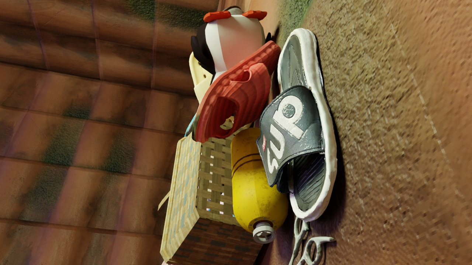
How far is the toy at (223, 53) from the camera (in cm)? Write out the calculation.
Endpoints: (192, 78), (265, 11)
Real size ~ 19.0 cm
Apparent size = sqrt((265 - 192)**2 + (78 - 11)**2) = 99 px
Focal length ~ 340 px
Depth = focal length * real size / apparent size = 340 * 19.0 / 99 = 65.3 cm
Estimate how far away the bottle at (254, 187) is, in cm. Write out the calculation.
Endpoints: (232, 138), (273, 239)
Real size ~ 14.4 cm
Apparent size = sqrt((273 - 232)**2 + (239 - 138)**2) = 109 px
Depth = focal length * real size / apparent size = 340 * 14.4 / 109 = 44.9 cm
